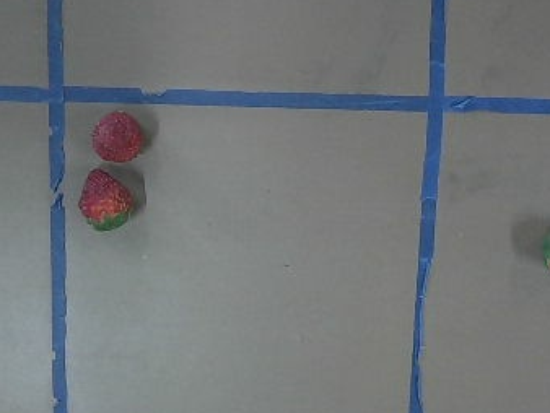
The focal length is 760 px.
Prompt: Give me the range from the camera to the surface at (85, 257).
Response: It's roughly 0.50 m from the lens.

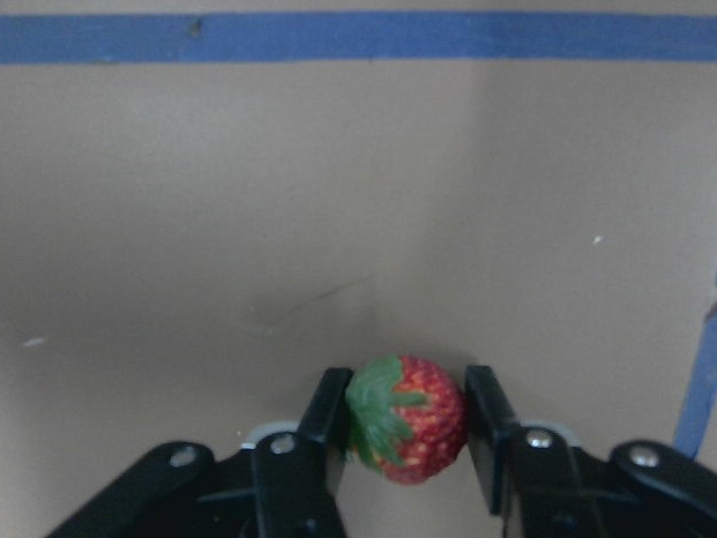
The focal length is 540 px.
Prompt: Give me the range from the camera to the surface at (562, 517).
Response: It's roughly 0.08 m from the lens.

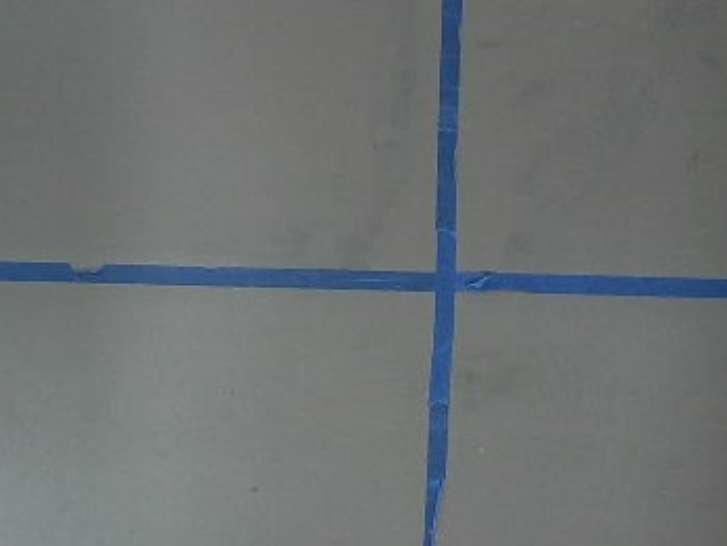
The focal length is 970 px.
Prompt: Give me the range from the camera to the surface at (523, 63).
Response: It's roughly 0.49 m from the lens.

